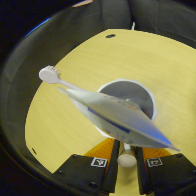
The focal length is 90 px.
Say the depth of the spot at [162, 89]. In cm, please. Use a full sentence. The camera is separated from the spot at [162, 89] by 18.6 cm.
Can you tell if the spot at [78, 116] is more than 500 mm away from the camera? no
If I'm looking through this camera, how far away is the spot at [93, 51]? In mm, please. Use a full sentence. Relative to the camera, the spot at [93, 51] sits at a depth of 360 mm.
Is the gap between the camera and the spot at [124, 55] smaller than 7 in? no
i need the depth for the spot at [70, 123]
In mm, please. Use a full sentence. From the viewpoint of this photo, the spot at [70, 123] is 246 mm away.
